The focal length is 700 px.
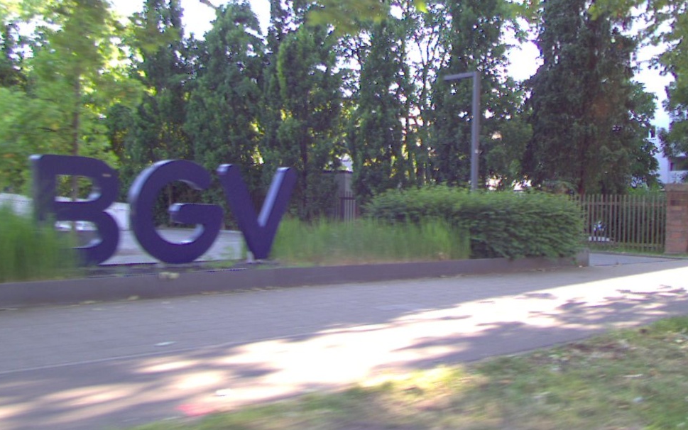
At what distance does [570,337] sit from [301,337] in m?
2.81

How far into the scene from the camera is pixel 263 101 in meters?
28.4

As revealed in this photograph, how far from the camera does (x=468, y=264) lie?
548 inches

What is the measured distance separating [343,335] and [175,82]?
1094 inches

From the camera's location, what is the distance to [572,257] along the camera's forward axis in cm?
1578

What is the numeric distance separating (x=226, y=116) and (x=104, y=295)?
2106cm

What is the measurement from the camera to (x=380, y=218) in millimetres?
13402

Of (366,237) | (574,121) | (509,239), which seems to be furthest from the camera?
(574,121)

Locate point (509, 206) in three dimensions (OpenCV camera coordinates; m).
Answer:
(3.45, -0.16, 14.72)

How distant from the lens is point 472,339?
23.3 feet

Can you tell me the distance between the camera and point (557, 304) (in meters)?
9.68

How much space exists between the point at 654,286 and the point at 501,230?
3.20m

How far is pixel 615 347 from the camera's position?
708cm

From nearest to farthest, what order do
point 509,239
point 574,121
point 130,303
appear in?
point 130,303 < point 509,239 < point 574,121

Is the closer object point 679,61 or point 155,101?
point 679,61

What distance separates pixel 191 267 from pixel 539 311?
509 cm

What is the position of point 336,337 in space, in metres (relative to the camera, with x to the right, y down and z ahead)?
(-0.08, 1.18, 7.02)

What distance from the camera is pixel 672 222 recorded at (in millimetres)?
22520

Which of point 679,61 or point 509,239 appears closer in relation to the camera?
point 509,239

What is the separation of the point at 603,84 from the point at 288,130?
11795 mm

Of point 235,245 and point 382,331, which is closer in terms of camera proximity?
point 382,331

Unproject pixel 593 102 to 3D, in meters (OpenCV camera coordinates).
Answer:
(9.11, -3.94, 25.85)

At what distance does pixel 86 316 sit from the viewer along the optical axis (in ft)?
25.4
